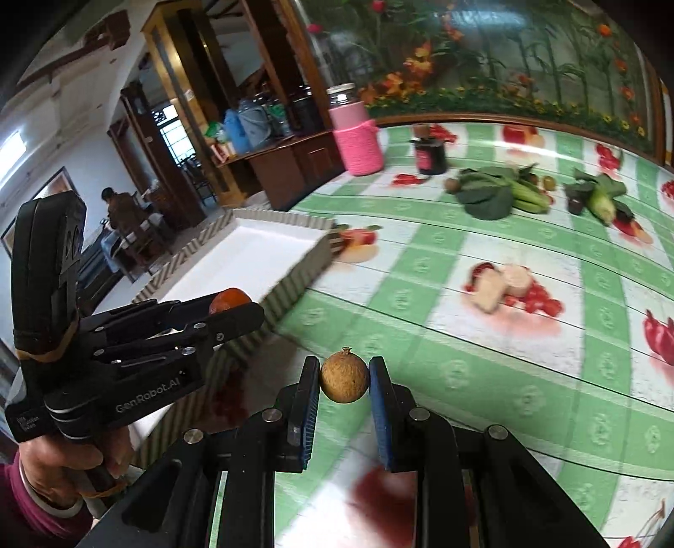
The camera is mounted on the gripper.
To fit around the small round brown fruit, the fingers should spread 2.2 cm.
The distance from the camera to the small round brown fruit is 10.6 cm.
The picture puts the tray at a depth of 35.2 cm.
